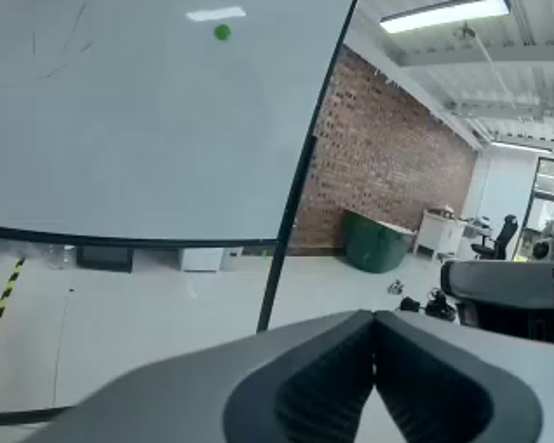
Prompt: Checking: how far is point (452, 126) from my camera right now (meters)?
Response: Roughly 3.86 meters

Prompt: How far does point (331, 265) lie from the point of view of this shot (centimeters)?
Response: Roughly 330 centimeters

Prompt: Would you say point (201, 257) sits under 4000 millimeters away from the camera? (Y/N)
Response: Y

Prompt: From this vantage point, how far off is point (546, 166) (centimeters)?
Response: Roughly 336 centimeters

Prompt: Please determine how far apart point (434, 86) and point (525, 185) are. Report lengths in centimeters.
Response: Roughly 294 centimeters

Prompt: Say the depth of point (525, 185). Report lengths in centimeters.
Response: Roughly 367 centimeters

